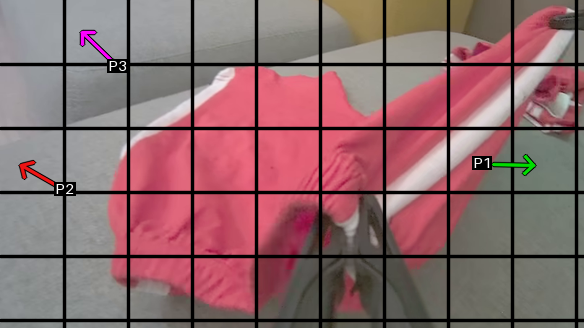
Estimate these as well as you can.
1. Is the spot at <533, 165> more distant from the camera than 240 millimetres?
yes
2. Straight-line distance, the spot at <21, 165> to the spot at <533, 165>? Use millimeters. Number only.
444
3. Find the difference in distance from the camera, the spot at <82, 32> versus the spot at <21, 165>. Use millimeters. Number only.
269
